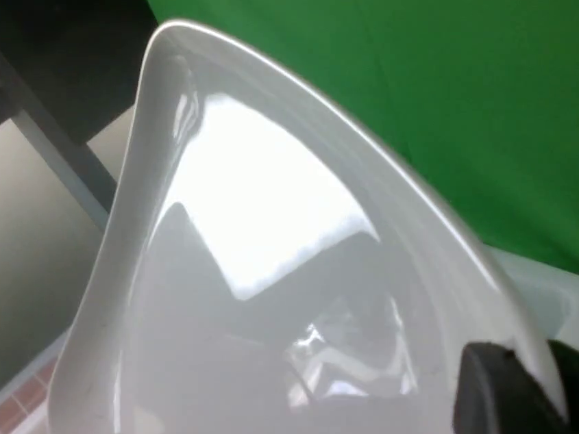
the spot at pixel [254, 27] observed depth: 22.1 inches
closer to viewer the spot at pixel [448, 194] vs the spot at pixel [387, 6]: the spot at pixel [387, 6]
distance camera to the spot at pixel [91, 90]: 38.9 inches
